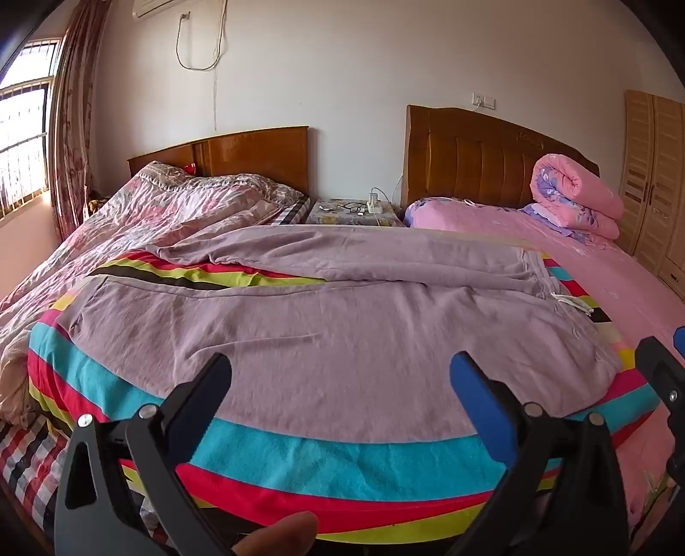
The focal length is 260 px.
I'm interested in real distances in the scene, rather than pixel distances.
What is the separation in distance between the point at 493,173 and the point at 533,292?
1.372 metres

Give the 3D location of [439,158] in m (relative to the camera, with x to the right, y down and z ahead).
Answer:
(0.586, -0.736, 1.371)

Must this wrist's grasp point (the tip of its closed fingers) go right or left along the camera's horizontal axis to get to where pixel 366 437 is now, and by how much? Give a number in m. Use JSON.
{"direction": "right", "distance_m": 0.024}

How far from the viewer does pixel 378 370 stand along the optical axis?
277 millimetres

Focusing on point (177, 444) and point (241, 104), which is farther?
point (241, 104)

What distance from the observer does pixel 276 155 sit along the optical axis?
1.504m

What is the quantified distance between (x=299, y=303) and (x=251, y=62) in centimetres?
175.7

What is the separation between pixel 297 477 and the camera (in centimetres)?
17.9

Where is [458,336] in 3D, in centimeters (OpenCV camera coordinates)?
(15.1, 7.0, 31.3)

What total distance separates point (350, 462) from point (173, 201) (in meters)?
1.621

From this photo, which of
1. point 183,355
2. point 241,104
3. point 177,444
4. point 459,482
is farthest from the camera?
point 241,104

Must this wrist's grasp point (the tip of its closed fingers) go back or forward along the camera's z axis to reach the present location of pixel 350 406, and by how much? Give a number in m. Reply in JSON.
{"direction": "forward", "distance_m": 0.109}

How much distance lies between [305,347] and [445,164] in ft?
4.873

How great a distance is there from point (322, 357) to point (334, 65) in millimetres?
1712

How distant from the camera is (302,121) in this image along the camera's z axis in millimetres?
1436

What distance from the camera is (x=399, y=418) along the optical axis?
226 millimetres

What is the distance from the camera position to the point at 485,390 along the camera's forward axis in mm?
79

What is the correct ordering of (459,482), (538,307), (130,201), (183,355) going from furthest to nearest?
(130,201) → (538,307) → (183,355) → (459,482)

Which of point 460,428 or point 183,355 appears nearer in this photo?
point 460,428

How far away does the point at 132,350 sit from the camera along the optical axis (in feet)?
0.863

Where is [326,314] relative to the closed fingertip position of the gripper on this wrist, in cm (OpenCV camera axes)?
(-2.0, 0.9, 22.7)

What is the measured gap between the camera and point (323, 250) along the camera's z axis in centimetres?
52.2

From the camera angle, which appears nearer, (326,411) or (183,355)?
(326,411)

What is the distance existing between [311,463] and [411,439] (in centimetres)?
9.3

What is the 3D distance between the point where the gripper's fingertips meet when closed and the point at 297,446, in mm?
141

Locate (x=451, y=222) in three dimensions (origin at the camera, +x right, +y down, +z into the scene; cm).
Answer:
(48.1, -25.9, 105.9)

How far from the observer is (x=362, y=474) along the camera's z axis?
18.3 centimetres
